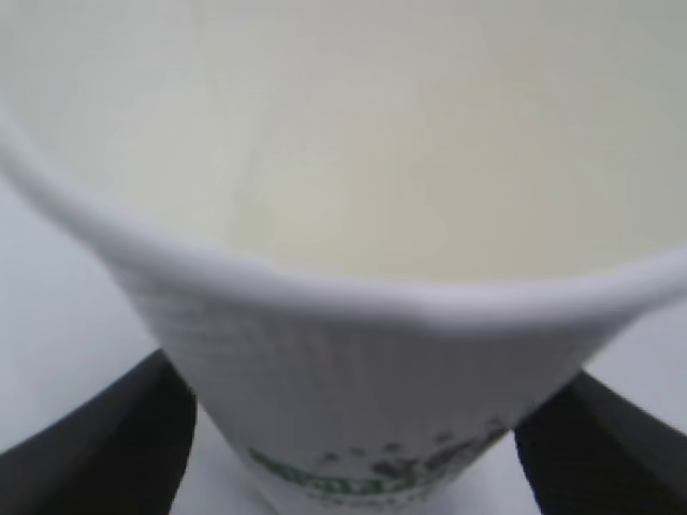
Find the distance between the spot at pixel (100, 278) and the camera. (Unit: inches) about 6.9 inches
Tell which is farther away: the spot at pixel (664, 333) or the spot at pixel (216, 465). the spot at pixel (664, 333)
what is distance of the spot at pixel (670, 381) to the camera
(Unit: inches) about 6.2 inches
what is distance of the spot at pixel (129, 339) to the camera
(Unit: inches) about 6.3 inches
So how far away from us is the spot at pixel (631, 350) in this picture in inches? about 6.4 inches
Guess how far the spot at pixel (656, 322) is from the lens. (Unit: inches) about 6.7 inches
